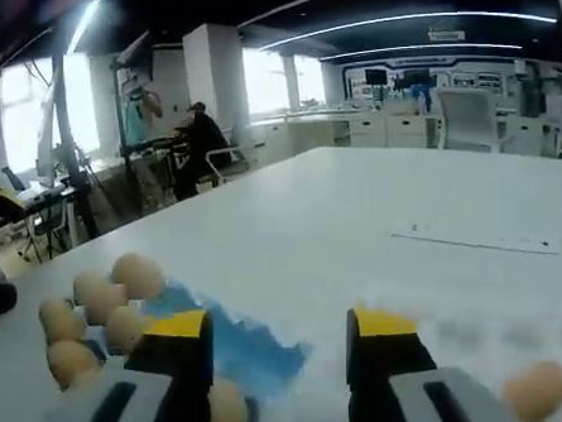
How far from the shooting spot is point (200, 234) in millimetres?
411

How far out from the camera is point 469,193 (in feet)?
1.309

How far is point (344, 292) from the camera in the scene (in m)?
0.243

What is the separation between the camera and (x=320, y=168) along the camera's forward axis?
710 millimetres

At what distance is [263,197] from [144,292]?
0.358 m

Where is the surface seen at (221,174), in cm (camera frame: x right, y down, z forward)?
(-44.3, -26.5, 193.9)

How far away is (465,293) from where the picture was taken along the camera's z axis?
0.197m

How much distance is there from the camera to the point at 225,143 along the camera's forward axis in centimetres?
197.5

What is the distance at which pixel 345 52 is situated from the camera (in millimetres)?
5305

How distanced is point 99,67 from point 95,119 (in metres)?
0.905

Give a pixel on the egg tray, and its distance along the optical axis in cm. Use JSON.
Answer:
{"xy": [238, 336], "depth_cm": 17.8}

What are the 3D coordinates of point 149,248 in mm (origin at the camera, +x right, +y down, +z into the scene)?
(-206, 62, 382)

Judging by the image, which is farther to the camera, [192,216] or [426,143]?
[426,143]

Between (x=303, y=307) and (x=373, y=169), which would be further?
(x=373, y=169)

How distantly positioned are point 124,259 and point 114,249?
6.97 inches

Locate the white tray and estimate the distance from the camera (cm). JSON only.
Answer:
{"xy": [465, 361], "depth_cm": 11.2}

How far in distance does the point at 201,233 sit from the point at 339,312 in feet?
0.885

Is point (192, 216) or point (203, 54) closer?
point (192, 216)

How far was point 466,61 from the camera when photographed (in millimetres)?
4840
